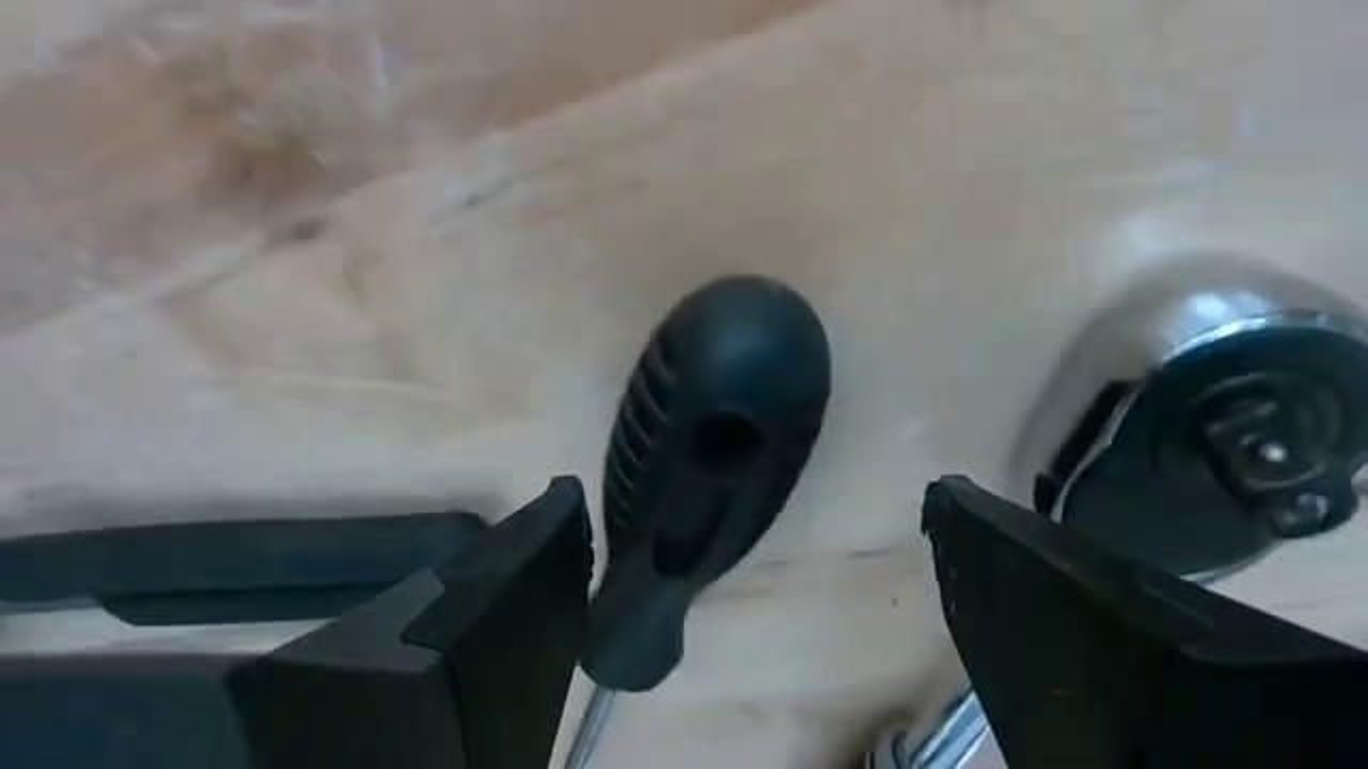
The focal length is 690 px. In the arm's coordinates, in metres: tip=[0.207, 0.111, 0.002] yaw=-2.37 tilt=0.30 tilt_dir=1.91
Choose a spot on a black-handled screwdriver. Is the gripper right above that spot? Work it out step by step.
Black-handled screwdriver: at (729, 385)
Spot straight below the gripper: (763, 503)
Error right in the picture: about -0.006 m
Error up in the picture: about 0.023 m
Picture right, in the arm's axes = (cos(yaw), sin(yaw)) = (cos(-2.37), sin(-2.37)) = (-0.717, -0.697)
Picture up, in the arm's axes = (-sin(yaw), cos(yaw)) = (0.697, -0.717)
Move = error right * picture right + error up * picture up = -0.006 * (-0.717, -0.697) + 0.023 * (0.697, -0.717) = (0.020, -0.012) m
Goal = tip + move = (0.207, 0.111) + (0.020, -0.012) = (0.227, 0.099) m
Length of the move = sqrt(0.020^2 + (-0.012)^2) = 0.023 m
Lined up (within 0.02 m)? 0.023 >= 0.02, so no
